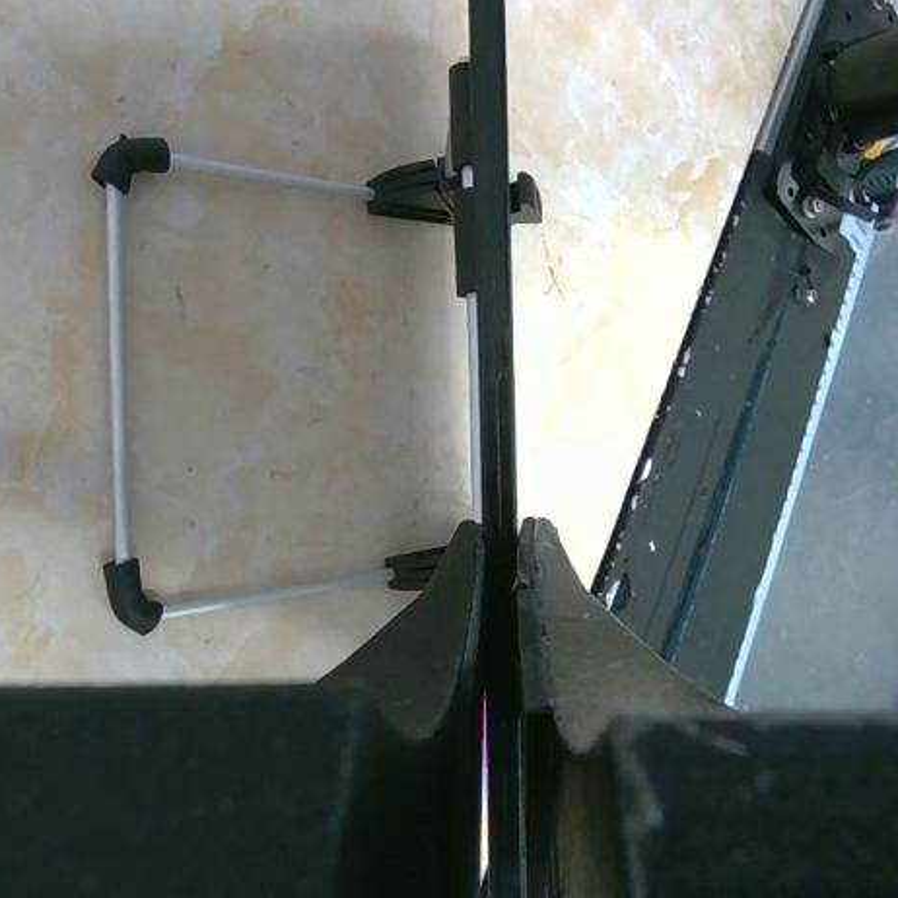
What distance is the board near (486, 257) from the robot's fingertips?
50 millimeters.
